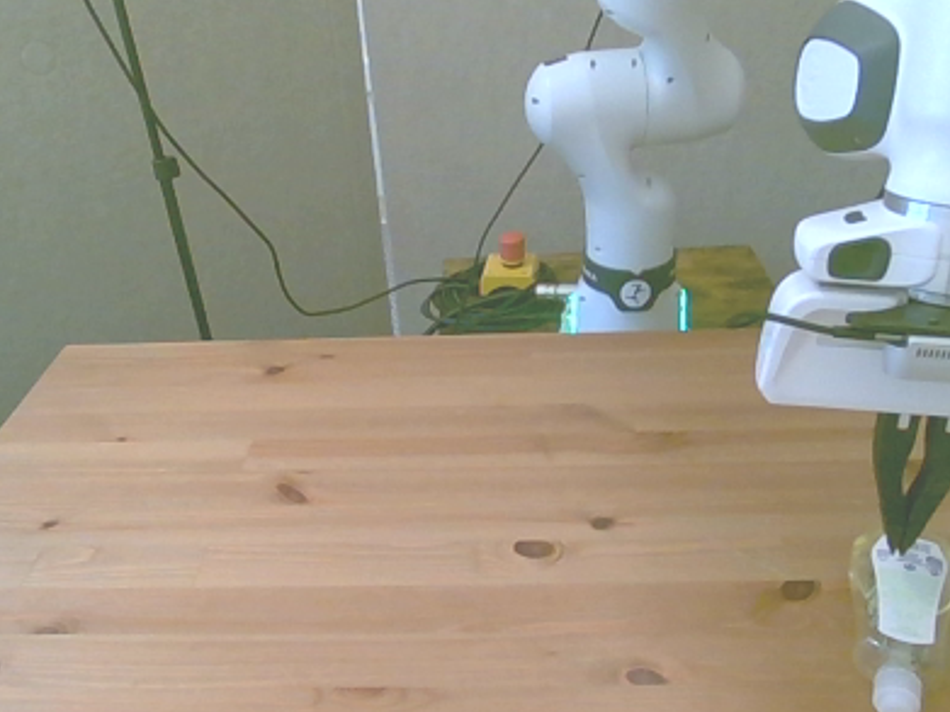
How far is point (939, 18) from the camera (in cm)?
47.2
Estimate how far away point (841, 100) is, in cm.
53.3
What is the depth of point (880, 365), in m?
0.545
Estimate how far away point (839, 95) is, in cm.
53.3
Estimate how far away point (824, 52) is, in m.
0.545
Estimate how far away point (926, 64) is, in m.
0.481
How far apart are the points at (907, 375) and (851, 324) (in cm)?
4.4
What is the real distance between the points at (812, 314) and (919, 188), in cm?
8.5
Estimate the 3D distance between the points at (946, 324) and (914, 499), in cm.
11.3
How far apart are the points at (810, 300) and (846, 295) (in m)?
0.019
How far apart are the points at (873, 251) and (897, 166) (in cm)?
5.1
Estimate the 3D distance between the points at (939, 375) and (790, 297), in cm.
9.6
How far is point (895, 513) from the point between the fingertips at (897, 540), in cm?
2.8
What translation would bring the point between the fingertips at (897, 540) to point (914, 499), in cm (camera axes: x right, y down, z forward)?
0.1, -2.8, -2.2
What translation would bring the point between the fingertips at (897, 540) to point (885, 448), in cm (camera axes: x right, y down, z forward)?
-2.1, -5.9, -3.4
